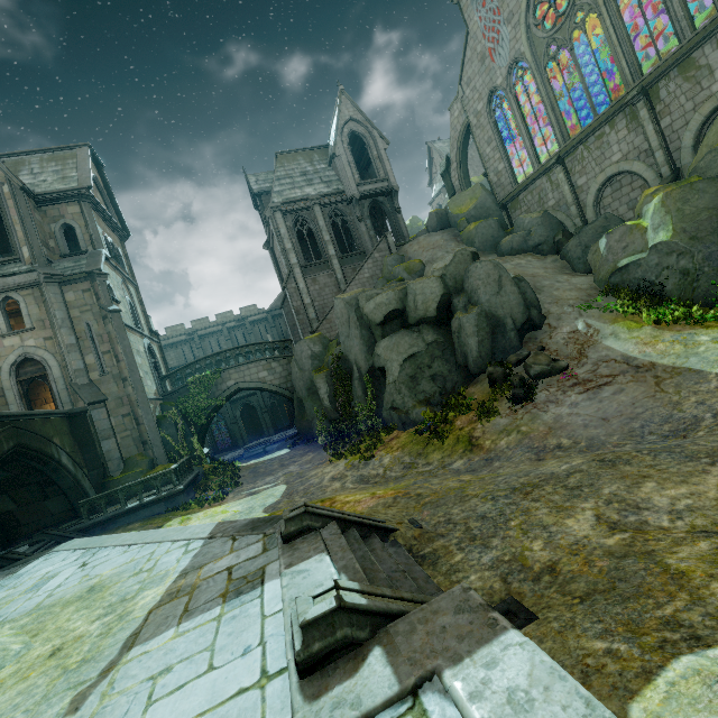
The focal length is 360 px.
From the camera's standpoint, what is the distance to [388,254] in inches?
1145

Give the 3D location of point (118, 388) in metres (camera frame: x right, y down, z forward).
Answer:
(-13.30, 1.64, 19.84)

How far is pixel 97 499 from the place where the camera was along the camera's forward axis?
49.6 feet

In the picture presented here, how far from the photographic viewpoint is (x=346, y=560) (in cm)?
481

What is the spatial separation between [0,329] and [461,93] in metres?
33.4

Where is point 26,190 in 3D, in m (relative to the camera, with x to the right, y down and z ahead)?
(-18.14, -9.21, 19.58)

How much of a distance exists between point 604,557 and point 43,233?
28.4m

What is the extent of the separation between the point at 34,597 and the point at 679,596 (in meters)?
11.2

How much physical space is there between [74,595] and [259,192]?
1323 inches

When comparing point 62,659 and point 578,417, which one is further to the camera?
point 578,417

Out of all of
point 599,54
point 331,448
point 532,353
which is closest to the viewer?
point 532,353

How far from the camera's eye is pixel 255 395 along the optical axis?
135 ft

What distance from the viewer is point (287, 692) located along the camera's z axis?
2.99m

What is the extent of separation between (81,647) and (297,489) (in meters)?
9.51

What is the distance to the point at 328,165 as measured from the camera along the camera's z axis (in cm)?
3259

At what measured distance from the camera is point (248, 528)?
7289mm

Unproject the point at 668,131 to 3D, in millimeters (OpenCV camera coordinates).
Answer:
(14192, -10432, 16484)

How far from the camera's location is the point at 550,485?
6.81 m

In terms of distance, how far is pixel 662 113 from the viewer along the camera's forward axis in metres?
16.5

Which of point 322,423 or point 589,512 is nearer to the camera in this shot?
point 589,512

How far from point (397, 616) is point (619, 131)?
952 inches

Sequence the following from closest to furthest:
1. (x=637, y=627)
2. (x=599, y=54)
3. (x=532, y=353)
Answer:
(x=637, y=627)
(x=532, y=353)
(x=599, y=54)

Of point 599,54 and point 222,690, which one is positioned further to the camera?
point 599,54
